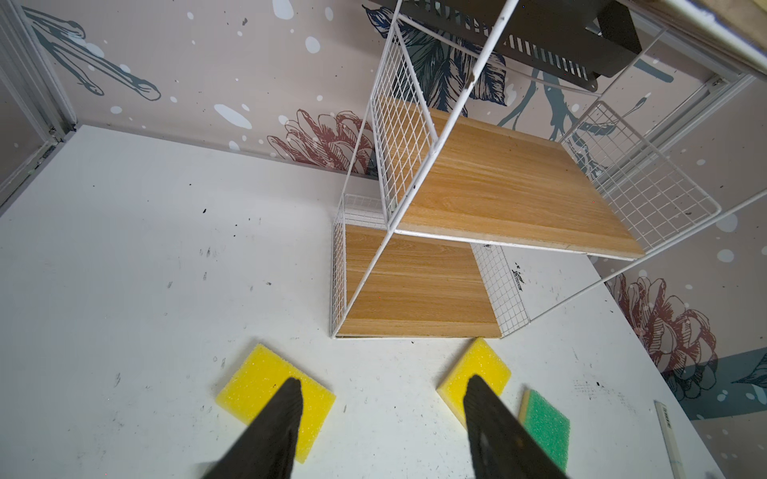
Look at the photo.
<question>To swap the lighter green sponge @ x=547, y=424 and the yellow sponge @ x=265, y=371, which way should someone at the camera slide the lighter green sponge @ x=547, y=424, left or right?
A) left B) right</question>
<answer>A</answer>
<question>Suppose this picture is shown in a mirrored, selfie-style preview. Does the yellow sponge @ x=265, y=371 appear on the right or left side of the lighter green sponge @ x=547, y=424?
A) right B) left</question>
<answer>A</answer>
